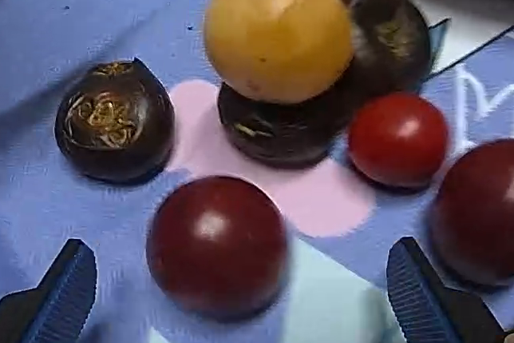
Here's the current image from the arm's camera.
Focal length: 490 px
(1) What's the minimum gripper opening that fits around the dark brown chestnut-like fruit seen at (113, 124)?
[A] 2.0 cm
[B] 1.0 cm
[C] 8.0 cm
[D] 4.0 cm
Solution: [D] 4.0 cm
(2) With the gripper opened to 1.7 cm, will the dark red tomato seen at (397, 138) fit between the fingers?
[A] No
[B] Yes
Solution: [A] No
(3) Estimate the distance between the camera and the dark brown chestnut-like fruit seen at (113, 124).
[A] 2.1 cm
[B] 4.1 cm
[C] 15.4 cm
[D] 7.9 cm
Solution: [C] 15.4 cm
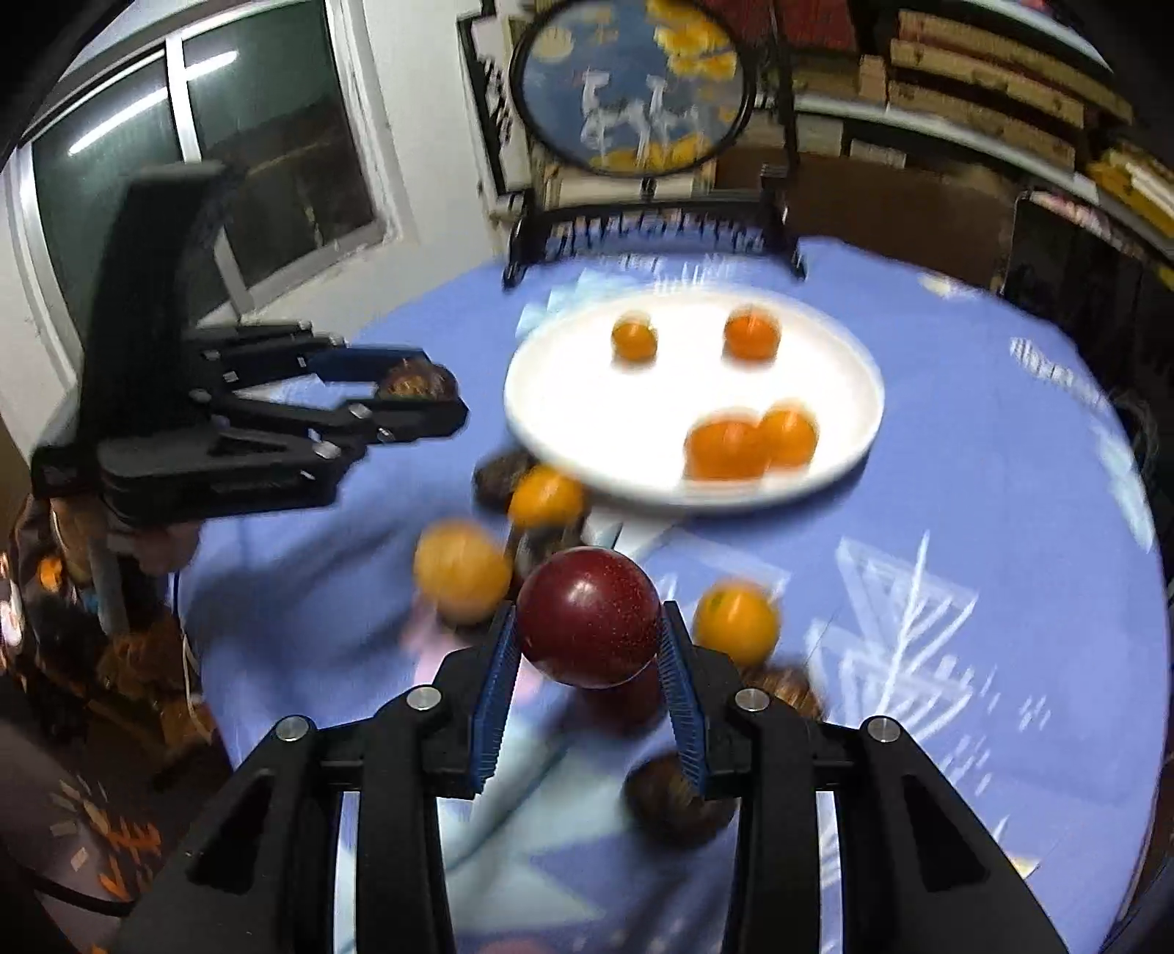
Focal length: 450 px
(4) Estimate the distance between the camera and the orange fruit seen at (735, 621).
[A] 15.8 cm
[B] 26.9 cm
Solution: [A] 15.8 cm
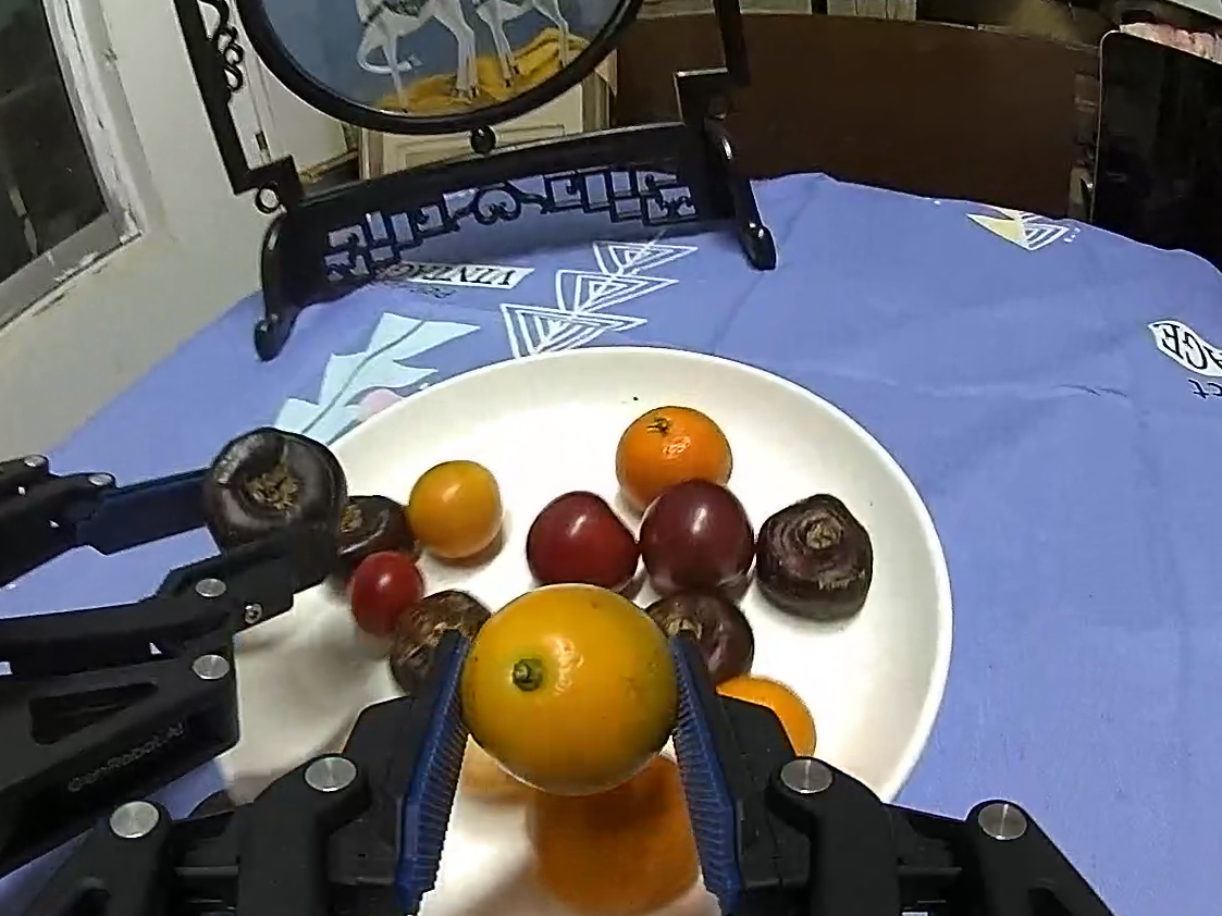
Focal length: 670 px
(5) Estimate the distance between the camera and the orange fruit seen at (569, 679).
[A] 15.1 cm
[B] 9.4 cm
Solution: [B] 9.4 cm
